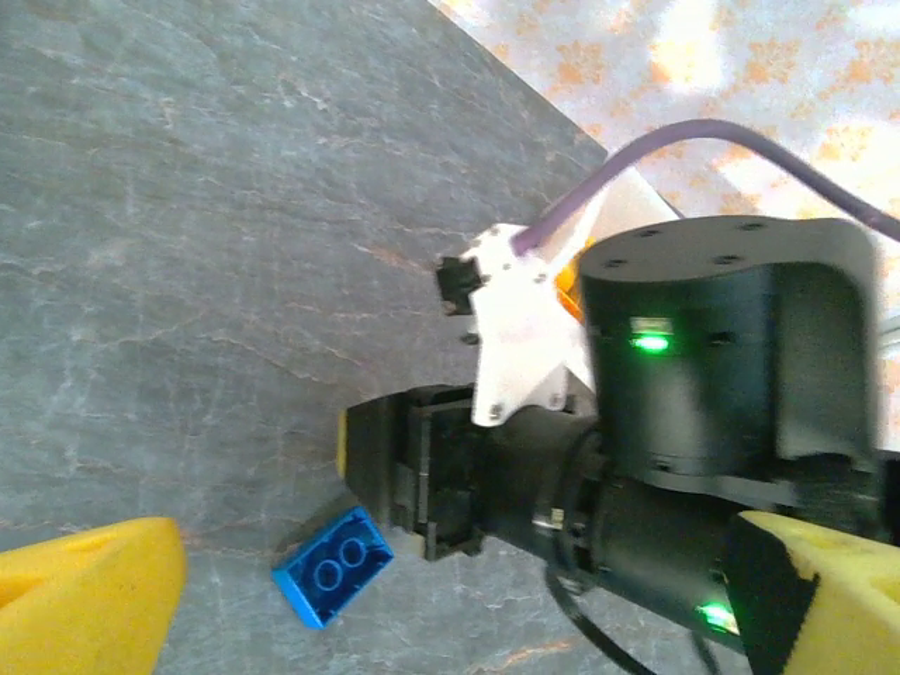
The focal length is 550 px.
In the plane perpendicular to the gripper's axis, the tool must move to align with the blue brick by 0.054 meters left and 0.136 meters down.
The picture puts the blue brick at a depth of 0.258 meters.
